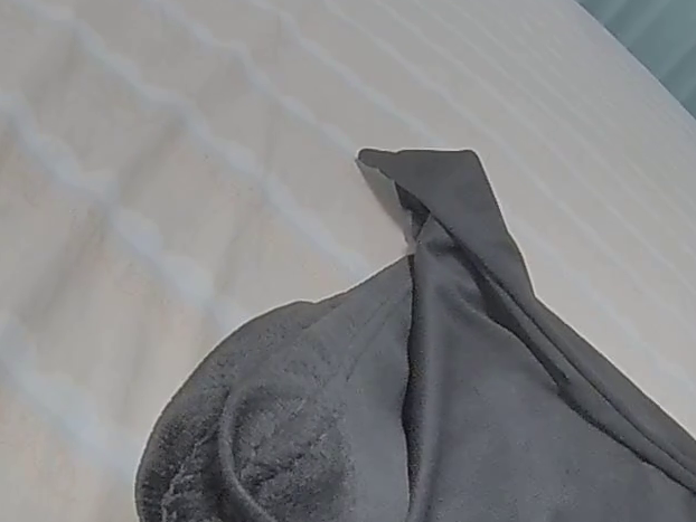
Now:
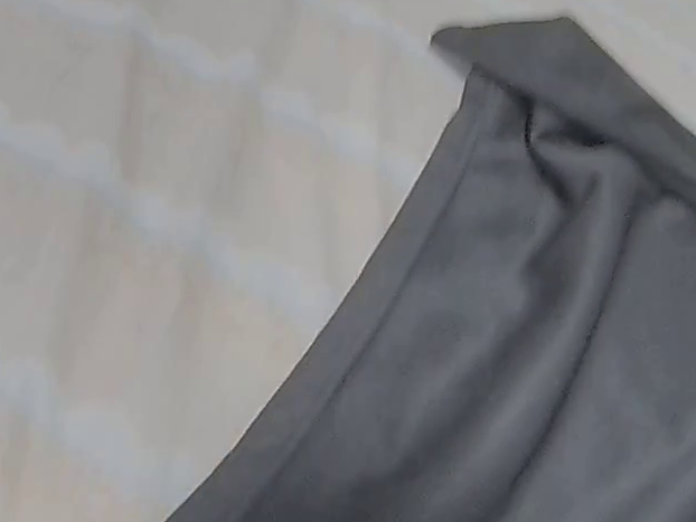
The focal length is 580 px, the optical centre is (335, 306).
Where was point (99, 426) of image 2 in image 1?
out of view
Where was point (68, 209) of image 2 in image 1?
out of view
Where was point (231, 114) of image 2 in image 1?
[75, 227]
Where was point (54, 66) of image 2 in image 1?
out of view
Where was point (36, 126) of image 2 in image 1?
out of view
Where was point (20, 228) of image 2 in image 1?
out of view
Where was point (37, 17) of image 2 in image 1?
out of view
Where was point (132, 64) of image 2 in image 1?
out of view
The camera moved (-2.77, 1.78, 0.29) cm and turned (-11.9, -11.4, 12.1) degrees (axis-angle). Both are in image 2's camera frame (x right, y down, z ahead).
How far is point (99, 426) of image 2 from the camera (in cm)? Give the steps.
Same point in image 1: out of view, so can't triangulate
Estimated depth ≈ 16.8 cm
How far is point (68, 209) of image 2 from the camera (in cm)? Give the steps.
Same point in image 1: out of view, so can't triangulate
Estimated depth ≈ 19.5 cm
